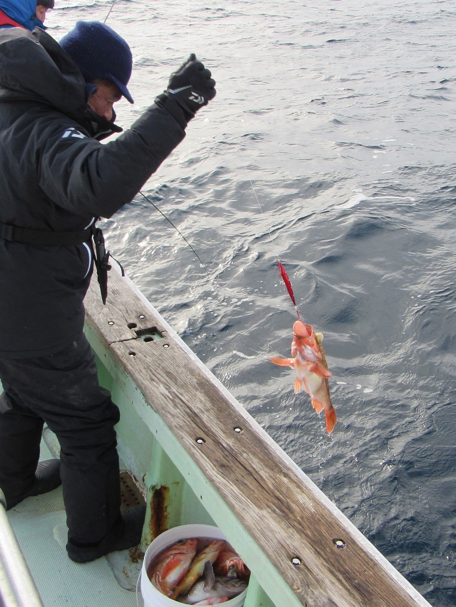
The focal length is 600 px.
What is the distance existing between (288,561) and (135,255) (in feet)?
18.2

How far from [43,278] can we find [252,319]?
3419 millimetres

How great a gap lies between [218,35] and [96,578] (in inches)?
842

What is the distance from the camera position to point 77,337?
252 cm

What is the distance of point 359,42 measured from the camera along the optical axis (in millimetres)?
20219

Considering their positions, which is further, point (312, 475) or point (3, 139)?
point (312, 475)

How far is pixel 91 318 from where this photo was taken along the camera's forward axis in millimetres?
3195

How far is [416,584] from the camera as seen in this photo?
10.7 ft

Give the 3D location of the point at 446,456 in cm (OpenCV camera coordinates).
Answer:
(148, 103, 404)

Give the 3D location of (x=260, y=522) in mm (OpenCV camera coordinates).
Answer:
(108, 726, 1975)

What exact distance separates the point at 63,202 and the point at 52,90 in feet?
1.28

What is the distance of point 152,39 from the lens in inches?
776

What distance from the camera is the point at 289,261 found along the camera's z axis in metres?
6.62

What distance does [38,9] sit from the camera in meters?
4.82

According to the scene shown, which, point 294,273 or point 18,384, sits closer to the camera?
point 18,384

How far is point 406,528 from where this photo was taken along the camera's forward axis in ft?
11.7

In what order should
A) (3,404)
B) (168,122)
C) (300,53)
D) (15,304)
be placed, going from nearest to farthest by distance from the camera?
(168,122) < (15,304) < (3,404) < (300,53)

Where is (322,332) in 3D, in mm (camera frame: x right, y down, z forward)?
(843, 254, 5301)

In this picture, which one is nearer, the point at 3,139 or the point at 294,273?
the point at 3,139

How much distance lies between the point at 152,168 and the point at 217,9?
2668 cm

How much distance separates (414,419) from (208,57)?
1559 cm

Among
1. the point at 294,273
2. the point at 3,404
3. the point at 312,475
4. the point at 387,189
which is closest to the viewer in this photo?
the point at 3,404

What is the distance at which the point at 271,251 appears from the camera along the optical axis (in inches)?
272
